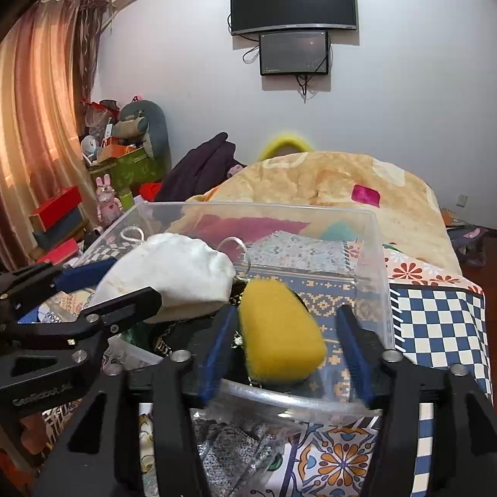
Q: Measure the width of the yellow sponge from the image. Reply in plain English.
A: To grasp the yellow sponge, the gripper must open about 4.2 cm.
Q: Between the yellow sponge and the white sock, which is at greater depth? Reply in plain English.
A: Given the yellow sponge and the white sock, the farther one from the lens is the white sock.
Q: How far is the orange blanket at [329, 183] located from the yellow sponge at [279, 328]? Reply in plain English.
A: The orange blanket and the yellow sponge are 60.8 cm apart.
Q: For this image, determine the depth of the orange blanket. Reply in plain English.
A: The camera depth at the orange blanket is 66.2 cm.
